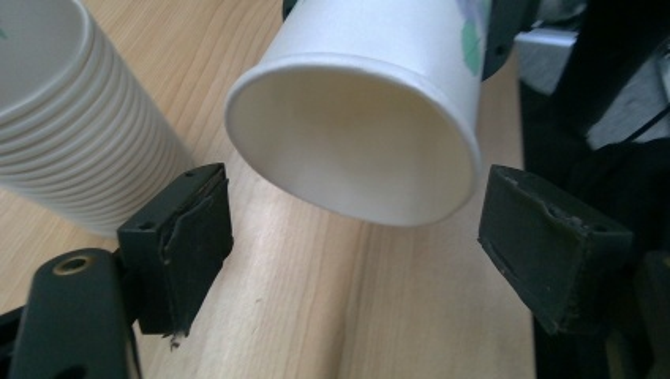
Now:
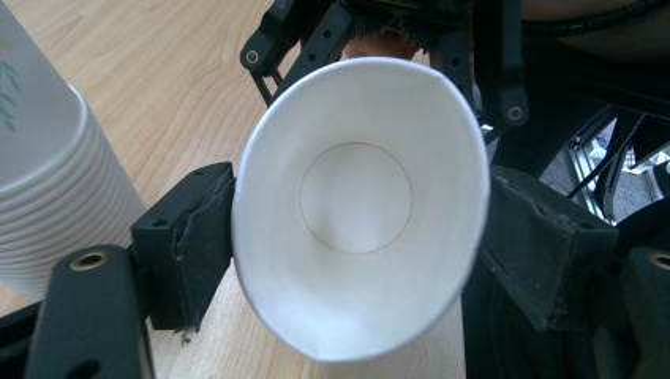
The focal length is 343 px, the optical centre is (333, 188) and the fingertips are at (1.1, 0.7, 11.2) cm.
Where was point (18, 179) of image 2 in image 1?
[20, 99]
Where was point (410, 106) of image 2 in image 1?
out of view
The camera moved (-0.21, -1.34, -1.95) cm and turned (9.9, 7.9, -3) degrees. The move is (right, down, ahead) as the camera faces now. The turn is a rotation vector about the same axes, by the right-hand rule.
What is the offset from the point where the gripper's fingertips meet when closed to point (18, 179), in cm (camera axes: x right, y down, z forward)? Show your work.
Match in image 1: (20, 99)
Lens distortion: small
Without the rotation = (20, 99) rotated by (-9.9, -7.9, 3) degrees = (-61, 132)
Shift in x = -61 - 18 = -79 px
Pixels from centre = -61 - 333 = -394 px
Depth = (focal length * move right - pixels from centre * move ahead) / shift = (343 * (-0.21) - (-394) * (-1.95)) / (-79) = (-72.03 - 768.3) / (-79) = -840.33 / (-79) = 10.6 cm
Right of the camera = (x - centre x) * depth / focal length = (18 - 333) * 10.6 / 343 = -9.7 cm
Down from the camera = (y - centre y) * depth / focal length = (179 - 188) * 10.6 / 343 = -0.3 cm
From the fingertips = (right, down, depth) - fingertips = (-9.7, -0.3, 10.6) - (1.1, 0.7, 11.2) = (-10.8, -1.0, -0.6) cm
Would the fingertips close on that exact spot? no
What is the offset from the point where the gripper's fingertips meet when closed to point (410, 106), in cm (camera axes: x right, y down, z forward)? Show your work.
Match in image 1: out of view, so can't triangulate
Depth by eye ≈ 9.7 cm
Right of the camera = (x - centre x) * depth / focal length = (410 - 333) * 9.7 / 343 = 2.2 cm
Down from the camera = (y - centre y) * depth / focal length = (106 - 188) * 9.7 / 343 = -2.3 cm
From the fingertips = (right, down, depth) - fingertips = (2.2, -2.3, 9.7) - (1.1, 0.7, 11.2) = (1.1, -3.0, -1.5) cm
Would the fingertips close on that exact spot? no
